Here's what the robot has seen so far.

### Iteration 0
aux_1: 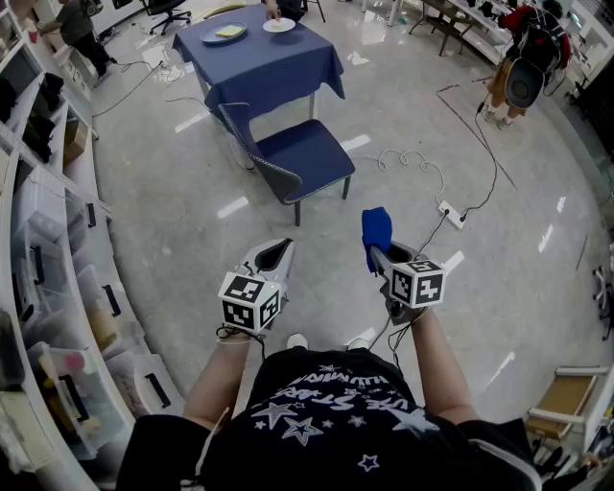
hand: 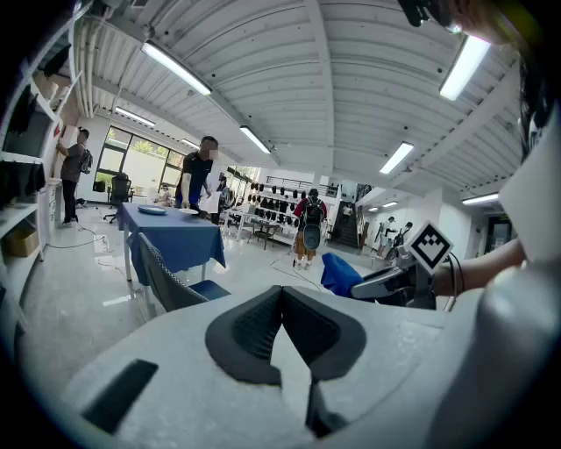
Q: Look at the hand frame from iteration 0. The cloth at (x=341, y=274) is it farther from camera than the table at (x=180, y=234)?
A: No.
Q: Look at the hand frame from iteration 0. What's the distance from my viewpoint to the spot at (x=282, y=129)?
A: 110.2 inches.

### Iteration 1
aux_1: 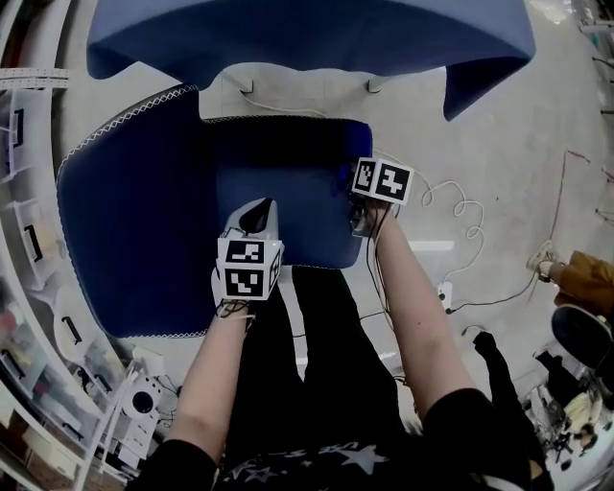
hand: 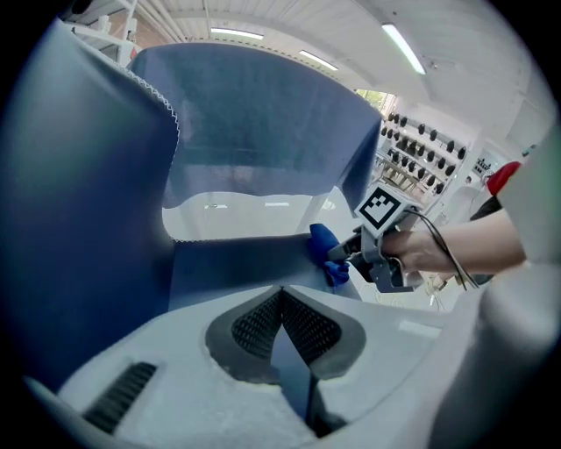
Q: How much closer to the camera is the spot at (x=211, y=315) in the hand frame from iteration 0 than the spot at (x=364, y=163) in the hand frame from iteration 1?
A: 12.9 inches.
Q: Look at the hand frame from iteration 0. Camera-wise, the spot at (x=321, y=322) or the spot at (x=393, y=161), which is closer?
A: The spot at (x=321, y=322).
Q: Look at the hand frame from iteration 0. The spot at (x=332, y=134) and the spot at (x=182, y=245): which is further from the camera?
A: The spot at (x=332, y=134).
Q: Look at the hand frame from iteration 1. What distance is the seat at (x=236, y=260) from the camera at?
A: 10.1 inches.
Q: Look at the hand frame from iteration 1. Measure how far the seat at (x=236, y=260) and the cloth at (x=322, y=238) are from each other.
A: 7.7 inches.
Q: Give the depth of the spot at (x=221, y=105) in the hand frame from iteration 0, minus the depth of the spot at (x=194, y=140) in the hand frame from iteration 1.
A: 69.6 inches.
